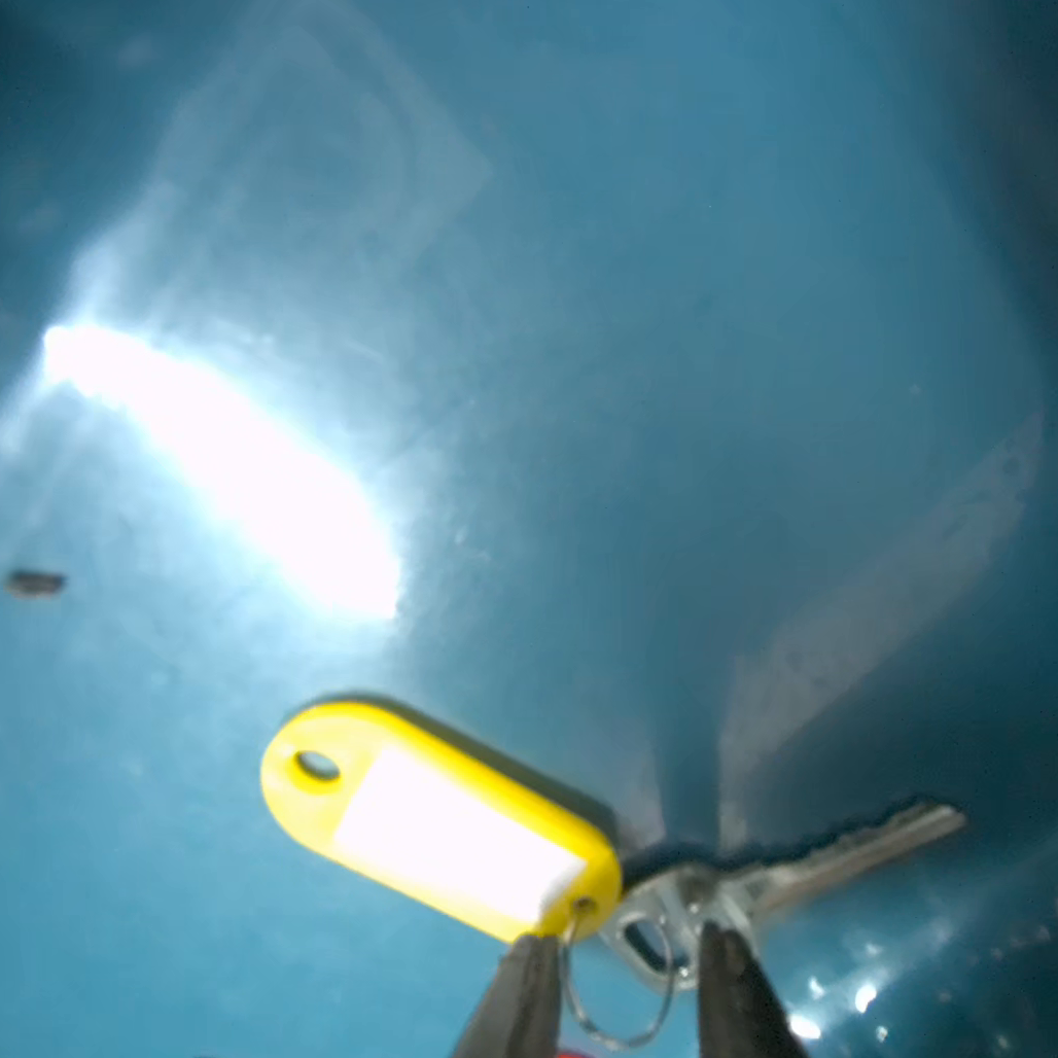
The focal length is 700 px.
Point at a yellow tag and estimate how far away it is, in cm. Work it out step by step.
Pixel: (381, 798)
Edges: (272, 741), (609, 910)
Size in the image = √((609 - 272)² + (910 - 741)²) = 377 px
Physical size ≈ 4.9 cm
Depth = focal length · physical size / size in the image = 700 · 4.9 / 377 = 9.1 cm
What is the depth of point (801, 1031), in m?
0.111
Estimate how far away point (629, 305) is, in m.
0.065
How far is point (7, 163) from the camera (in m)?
0.057
